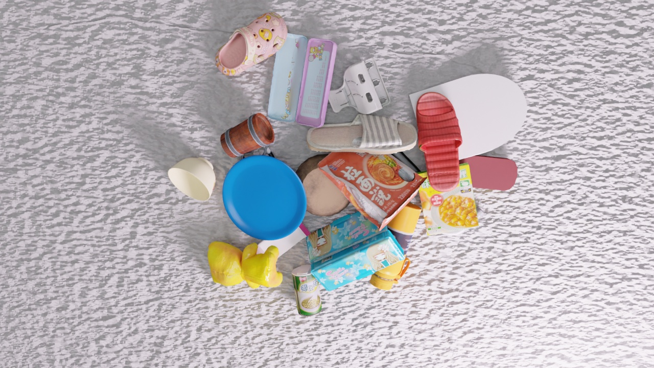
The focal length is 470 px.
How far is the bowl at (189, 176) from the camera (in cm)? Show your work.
Edges: (168, 176), (215, 176)
True size parallel to the image plane ≈ 11.8 cm
Size in pixels = 215 - 168 = 47 px
Distance from the camera = focal length · true size / size in pixels = 470 · 11.8 / 47 = 118.0 cm
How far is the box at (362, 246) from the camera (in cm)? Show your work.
Edges: (311, 272), (393, 235)
True size parallel to the image plane ≈ 22.9 cm
Size in pixels = √((393 - 311)² + (272 - 235)²) = 90 px
Distance from the camera = focal length · true size / size in pixels = 470 · 22.9 / 90 = 119.6 cm
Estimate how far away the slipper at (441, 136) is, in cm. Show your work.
Edges: (436, 92), (444, 192)
True size parallel to the image plane ≈ 24.2 cm
Size in pixels = √((444 - 436)² + (192 - 92)²) = 100 px
Distance from the camera = focal length · true size / size in pixels = 470 · 24.2 / 100 = 113.7 cm
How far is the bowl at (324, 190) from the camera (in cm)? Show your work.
Edges: (306, 159), (332, 215)
True size parallel to the image plane ≈ 15.6 cm
Size in pixels = √((332 - 306)² + (215 - 159)²) = 62 px
Distance from the camera = focal length · true size / size in pixels = 470 · 15.6 / 62 = 118.3 cm
